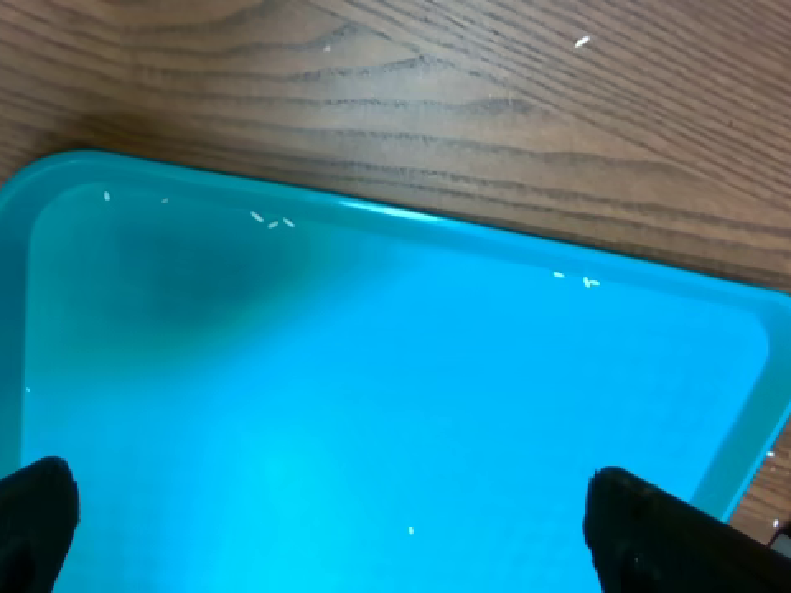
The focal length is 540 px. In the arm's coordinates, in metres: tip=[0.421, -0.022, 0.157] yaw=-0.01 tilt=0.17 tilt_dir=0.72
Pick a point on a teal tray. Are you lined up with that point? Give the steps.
Teal tray: at (336, 379)
Where the gripper would land: (288, 253)
Error right in the image ≈ 0.023 m
Error up in the image ≈ -0.066 m
Image right, in the arm's axes = (cos(yaw), sin(yaw)) = (cos(-0.01), sin(-0.01)) = (1.000, -0.010)
Image up, in the arm's axes = (-sin(yaw), cos(yaw)) = (0.010, 1.000)
Move = error right × image right + error up × image up = 0.023 × (1.000, -0.010) + (-0.066) × (0.010, 1.000) = (0.022, -0.066) m
Goal = tip + move = (0.421, -0.022) + (0.022, -0.066) = (0.443, -0.088) m
Distance to move = √(0.022² + (-0.066)²) = 0.070 m
Lined up (within 0.02 m)? 0.070 ≥ 0.02, so no
